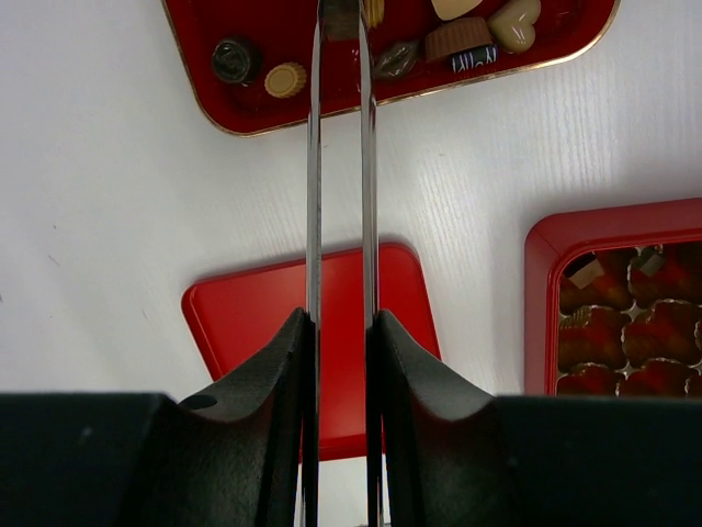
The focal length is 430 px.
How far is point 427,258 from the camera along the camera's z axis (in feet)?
1.002

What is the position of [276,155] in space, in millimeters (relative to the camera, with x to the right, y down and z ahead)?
(-50, -74, 287)

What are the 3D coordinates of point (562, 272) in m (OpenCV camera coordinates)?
(0.117, 0.004, 0.238)

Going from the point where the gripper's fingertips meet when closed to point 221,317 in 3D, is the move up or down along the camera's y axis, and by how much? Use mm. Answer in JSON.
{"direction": "down", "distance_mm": 23}

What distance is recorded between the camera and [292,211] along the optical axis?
30.1 cm

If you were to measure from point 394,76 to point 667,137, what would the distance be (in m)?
0.170

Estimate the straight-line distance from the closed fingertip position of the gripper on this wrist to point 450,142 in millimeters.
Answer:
169

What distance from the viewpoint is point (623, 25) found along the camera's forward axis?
238 millimetres

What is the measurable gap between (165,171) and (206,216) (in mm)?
41

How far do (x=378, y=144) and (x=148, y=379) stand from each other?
282mm

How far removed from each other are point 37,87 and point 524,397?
35.8cm

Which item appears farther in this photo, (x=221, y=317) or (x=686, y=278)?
(x=221, y=317)

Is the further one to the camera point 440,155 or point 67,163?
point 67,163

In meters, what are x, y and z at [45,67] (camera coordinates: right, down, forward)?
(-0.200, -0.129, 0.278)

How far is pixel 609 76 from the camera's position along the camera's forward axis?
24.8 cm

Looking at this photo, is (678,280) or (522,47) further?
(678,280)

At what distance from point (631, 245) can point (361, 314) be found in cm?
17.8

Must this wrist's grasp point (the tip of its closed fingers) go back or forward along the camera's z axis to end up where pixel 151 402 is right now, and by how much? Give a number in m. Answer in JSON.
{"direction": "back", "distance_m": 0.116}

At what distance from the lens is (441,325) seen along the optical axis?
1.068 feet

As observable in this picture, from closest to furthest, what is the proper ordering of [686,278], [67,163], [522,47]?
[522,47], [686,278], [67,163]

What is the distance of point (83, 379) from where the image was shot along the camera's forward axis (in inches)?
15.09

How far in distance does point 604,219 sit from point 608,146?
4.5 centimetres

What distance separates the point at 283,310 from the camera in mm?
333

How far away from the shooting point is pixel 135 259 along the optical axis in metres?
0.329

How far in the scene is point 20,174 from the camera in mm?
309

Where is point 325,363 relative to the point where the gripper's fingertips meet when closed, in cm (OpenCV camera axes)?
(-1.8, 6.1, 19.8)

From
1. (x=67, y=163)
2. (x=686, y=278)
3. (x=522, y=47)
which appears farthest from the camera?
(x=67, y=163)
